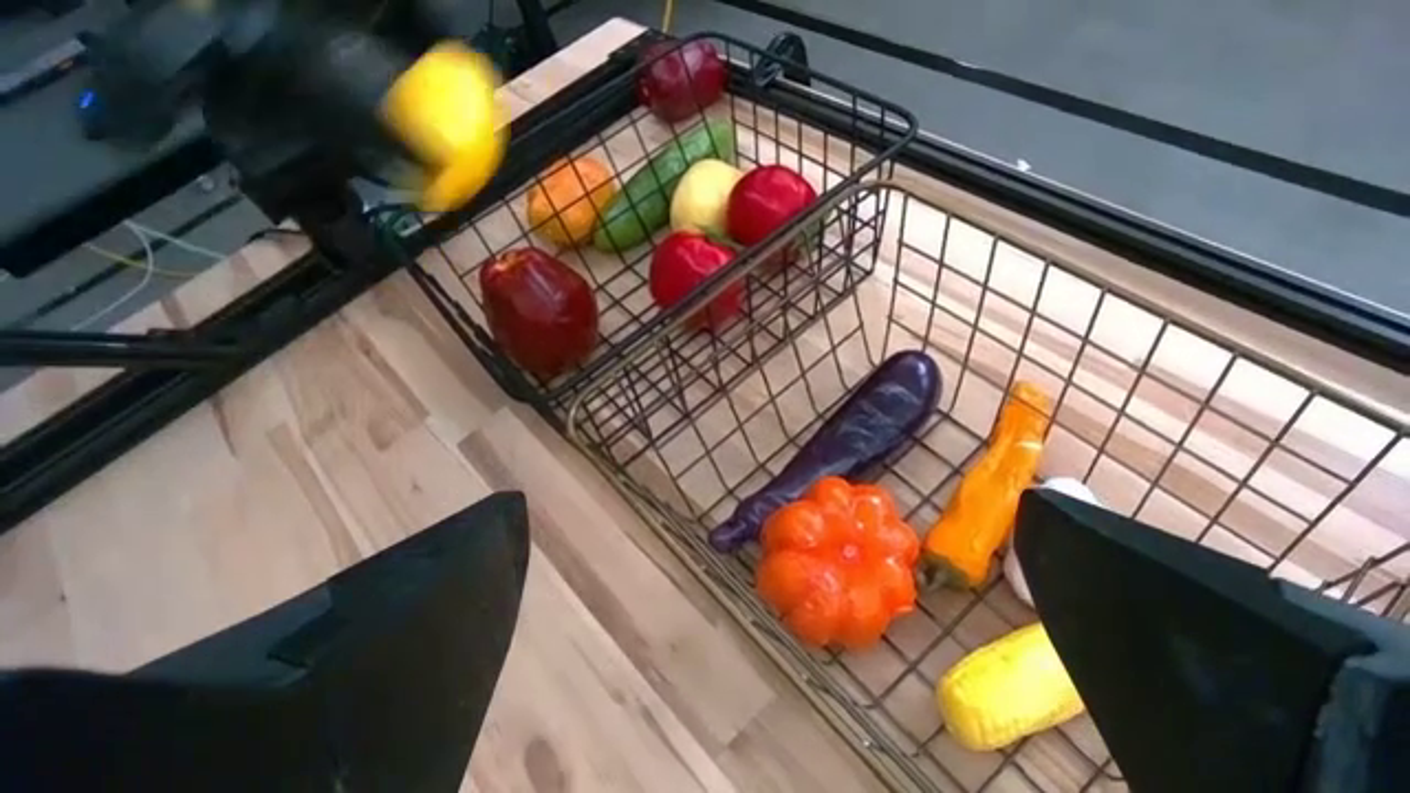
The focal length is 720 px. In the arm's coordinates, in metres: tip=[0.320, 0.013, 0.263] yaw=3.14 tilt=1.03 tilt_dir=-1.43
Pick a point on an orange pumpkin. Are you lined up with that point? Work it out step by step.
Orange pumpkin: at (838, 560)
Going straight down, the gripper lands: below the image
Gap right in the image ≈ -0.005 m
Gap up in the image ≈ 0.094 m
Image right, in the arm's axes = (cos(yaw), sin(yaw)) = (cos(3.14), sin(3.14)) = (-1.000, 0.002)
Image up, in the arm's axes = (-sin(yaw), cos(yaw)) = (-0.002, -1.000)
Move = gap right × image right + gap up × image up = -0.005 × (-1.000, 0.002) + 0.094 × (-0.002, -1.000) = (0.005, -0.094) m
Goal = tip + move = (0.320, 0.013) + (0.005, -0.094) = (0.325, -0.081) m
Length of the move = √(0.005² + (-0.094)²) = 0.094 m
Lined up (within 0.02 m)? 0.094 ≥ 0.02, so no
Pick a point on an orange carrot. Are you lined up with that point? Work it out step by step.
Orange carrot: at (985, 496)
Going straight down, the gripper lands: below the image
Gap right in the image ≈ 0.072 m
Gap up in the image ≈ 0.132 m
Image right, in the arm's axes = (cos(yaw), sin(yaw)) = (cos(3.14), sin(3.14)) = (-1.000, 0.002)
Image up, in the arm's axes = (-sin(yaw), cos(yaw)) = (-0.002, -1.000)
Move = gap right × image right + gap up × image up = 0.072 × (-1.000, 0.002) + 0.132 × (-0.002, -1.000) = (-0.072, -0.132) m
Goal = tip + move = (0.320, 0.013) + (-0.072, -0.132) = (0.248, -0.119) m
Length of the move = √((-0.072)² + (-0.132)²) = 0.150 m
Lined up (within 0.02 m)? 0.150 ≥ 0.02, so no
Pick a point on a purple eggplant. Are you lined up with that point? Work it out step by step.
Purple eggplant: at (844, 448)
Going straight down, the gripper lands: below the image
Gap right in the image ≈ 0.004 m
Gap up in the image ≈ 0.172 m
Image right, in the arm's axes = (cos(yaw), sin(yaw)) = (cos(3.14), sin(3.14)) = (-1.000, 0.002)
Image up, in the arm's axes = (-sin(yaw), cos(yaw)) = (-0.002, -1.000)
Move = gap right × image right + gap up × image up = 0.004 × (-1.000, 0.002) + 0.172 × (-0.002, -1.000) = (-0.004, -0.172) m
Goal = tip + move = (0.320, 0.013) + (-0.004, -0.172) = (0.316, -0.159) m
Length of the move = √((-0.004)² + (-0.172)²) = 0.172 m
Lined up (within 0.02 m)? 0.172 ≥ 0.02, so no
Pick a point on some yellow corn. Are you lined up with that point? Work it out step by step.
Yellow corn: at (1012, 683)
Going straight down, the gripper lands: below the image
Gap right in the image ≈ 0.062 m
Gap up in the image ≈ 0.039 m
Image right, in the arm's axes = (cos(yaw), sin(yaw)) = (cos(3.14), sin(3.14)) = (-1.000, 0.002)
Image up, in the arm's axes = (-sin(yaw), cos(yaw)) = (-0.002, -1.000)
Move = gap right × image right + gap up × image up = 0.062 × (-1.000, 0.002) + 0.039 × (-0.002, -1.000) = (-0.062, -0.039) m
Goal = tip + move = (0.320, 0.013) + (-0.062, -0.039) = (0.258, -0.026) m
Length of the move = √((-0.062)² + (-0.039)²) = 0.073 m
Lined up (within 0.02 m)? 0.073 ≥ 0.02, so no
